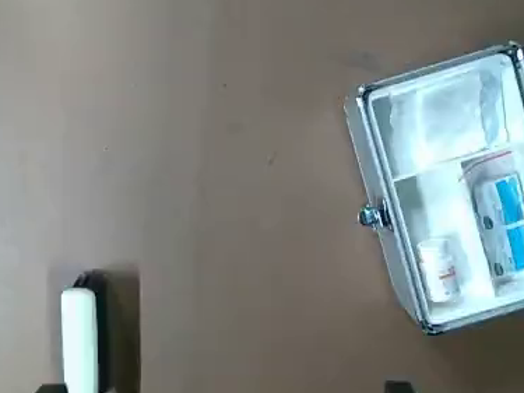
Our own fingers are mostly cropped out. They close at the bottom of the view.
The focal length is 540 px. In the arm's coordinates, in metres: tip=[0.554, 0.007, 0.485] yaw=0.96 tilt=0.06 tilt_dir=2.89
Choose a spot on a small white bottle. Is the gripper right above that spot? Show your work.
Small white bottle: at (438, 266)
Going straight down, the gripper lands at: (264, 219)
Offset right in the picture ≈ 0.169 m
Offset up in the picture ≈ -0.036 m
Picture right, in the arm's axes = (cos(yaw), sin(yaw)) = (cos(0.96), sin(0.96)) = (0.574, 0.819)
Picture up, in the arm's axes = (-sin(yaw), cos(yaw)) = (-0.819, 0.574)
Move = offset right · picture right + offset up · picture up = 0.169 · (0.574, 0.819) + (-0.036) · (-0.819, 0.574) = (0.126, 0.118) m
New position = tip + move = (0.554, 0.007) + (0.126, 0.118) = (0.680, 0.125) m
Distance to move = √(0.126² + 0.118²) = 0.173 m
Lined up (within 0.02 m)? 0.173 ≥ 0.02, so no
